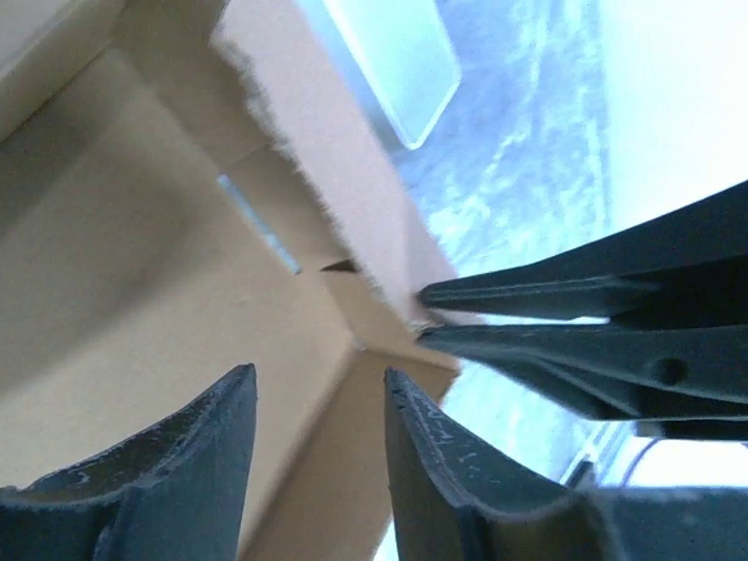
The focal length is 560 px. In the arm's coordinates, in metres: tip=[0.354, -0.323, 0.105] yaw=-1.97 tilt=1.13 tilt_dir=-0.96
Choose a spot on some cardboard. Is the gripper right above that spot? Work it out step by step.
Cardboard: at (84, 283)
Going straight down, the gripper lands at: (153, 355)
Error right in the image ≈ -0.026 m
Error up in the image ≈ 0.026 m
Image right, in the arm's axes = (cos(yaw), sin(yaw)) = (cos(-1.97), sin(-1.97)) = (-0.389, -0.921)
Image up, in the arm's axes = (-sin(yaw), cos(yaw)) = (0.921, -0.389)
Move = error right * image right + error up * image up = -0.026 * (-0.389, -0.921) + 0.026 * (0.921, -0.389) = (0.034, 0.014) m
Goal = tip + move = (0.354, -0.323) + (0.034, 0.014) = (0.388, -0.309) m
Length of the move = sqrt(0.034^2 + 0.014^2) = 0.037 m
Lined up (within 0.02 m)? 0.037 >= 0.02, so no
